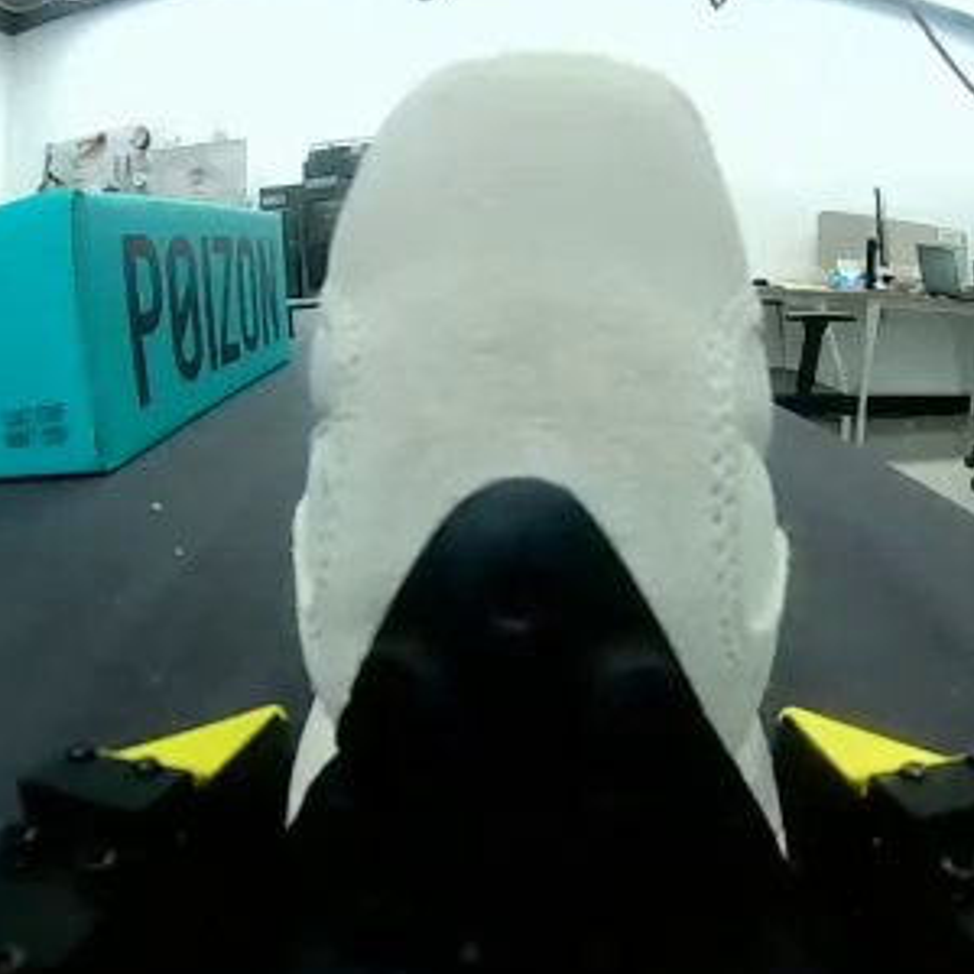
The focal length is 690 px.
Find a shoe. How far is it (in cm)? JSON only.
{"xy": [540, 339], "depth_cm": 7.6}
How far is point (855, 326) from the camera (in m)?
2.93
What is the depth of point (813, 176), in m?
2.92
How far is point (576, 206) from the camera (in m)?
0.08
